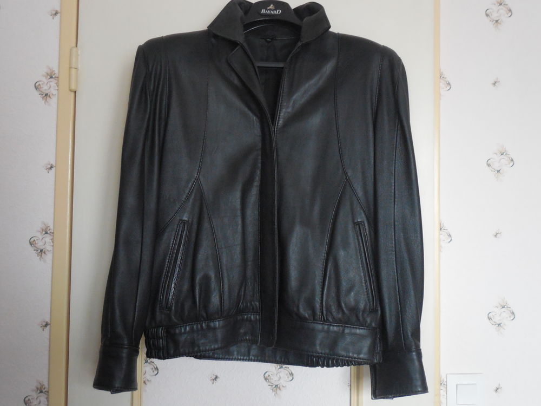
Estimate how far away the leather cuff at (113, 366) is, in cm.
104.0
